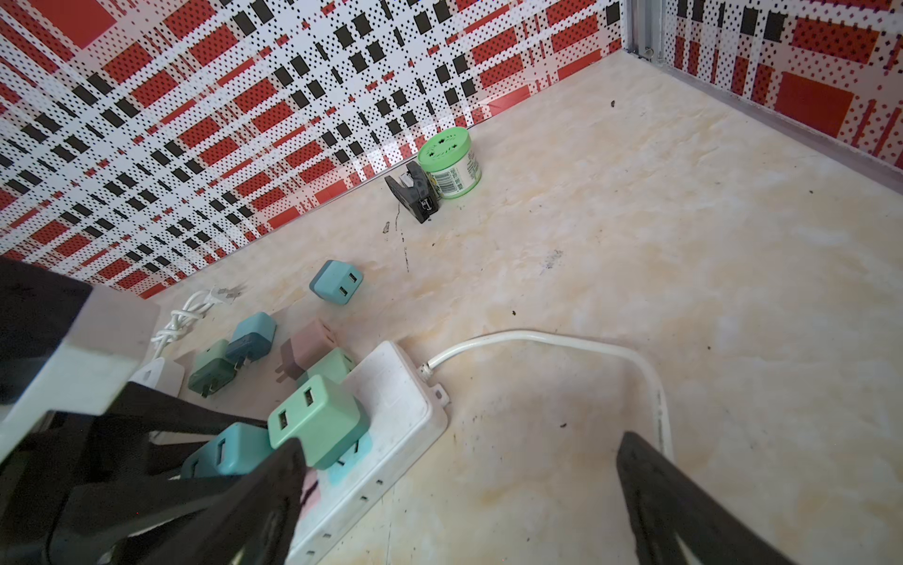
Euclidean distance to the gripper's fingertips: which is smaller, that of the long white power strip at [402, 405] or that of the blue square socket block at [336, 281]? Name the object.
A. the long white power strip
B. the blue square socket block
A

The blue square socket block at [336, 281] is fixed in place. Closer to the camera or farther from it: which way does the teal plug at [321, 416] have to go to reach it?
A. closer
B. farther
B

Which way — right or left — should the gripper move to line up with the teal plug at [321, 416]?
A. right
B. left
B

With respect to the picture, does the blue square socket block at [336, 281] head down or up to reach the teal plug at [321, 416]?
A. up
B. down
B

